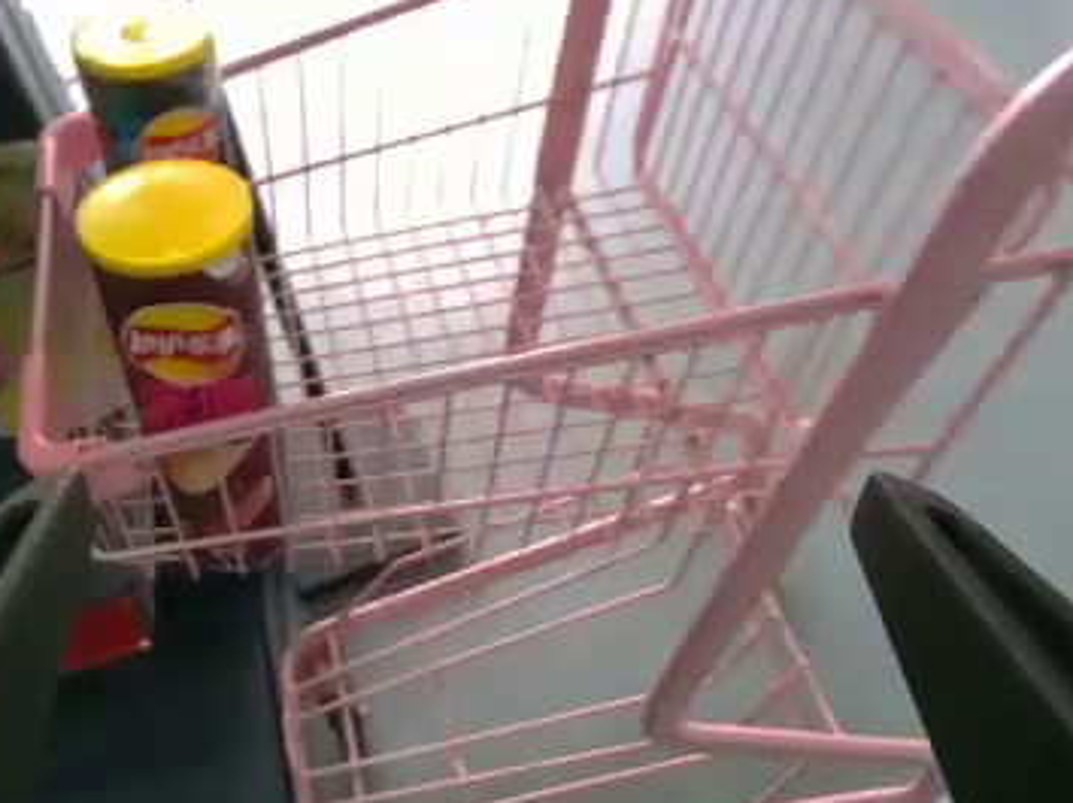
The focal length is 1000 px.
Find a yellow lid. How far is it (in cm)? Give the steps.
Position in the image: (165, 216)
Opposite edges: (77, 219), (250, 219)
Size in pixels = 250 - 77 = 173 px
Actual size ≈ 6.9 cm
Distance from the camera = focal length × actual size / size in pixels = 1000 × 6.9 / 173 = 39.9 cm
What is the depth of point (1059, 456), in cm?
124.1
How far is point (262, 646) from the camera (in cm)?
106.8
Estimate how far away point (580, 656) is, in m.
1.141
